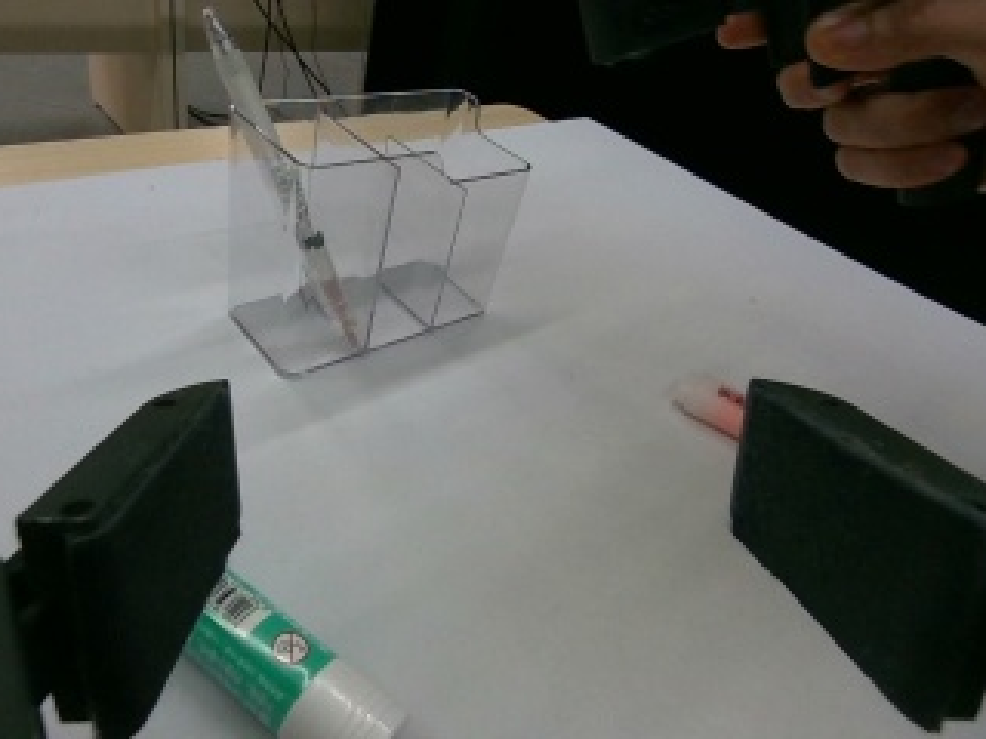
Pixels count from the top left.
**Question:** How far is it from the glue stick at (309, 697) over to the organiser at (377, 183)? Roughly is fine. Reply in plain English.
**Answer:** The vector from the glue stick at (309, 697) to the organiser at (377, 183) has a length of 7 in.

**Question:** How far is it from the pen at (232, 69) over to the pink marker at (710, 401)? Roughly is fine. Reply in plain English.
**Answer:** The vector from the pen at (232, 69) to the pink marker at (710, 401) has a length of 10 in.

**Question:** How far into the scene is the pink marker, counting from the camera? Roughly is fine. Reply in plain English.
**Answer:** The distance from the camera to the pink marker is 13 in.

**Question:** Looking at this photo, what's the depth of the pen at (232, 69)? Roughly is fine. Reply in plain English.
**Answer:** The pen at (232, 69) appears at a camera distance of 10 in.

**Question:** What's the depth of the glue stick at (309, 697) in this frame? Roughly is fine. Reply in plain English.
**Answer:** The glue stick at (309, 697) sits 7 in from the camera.

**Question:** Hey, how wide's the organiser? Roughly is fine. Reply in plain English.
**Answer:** The estimated width of the organiser is 5 in.

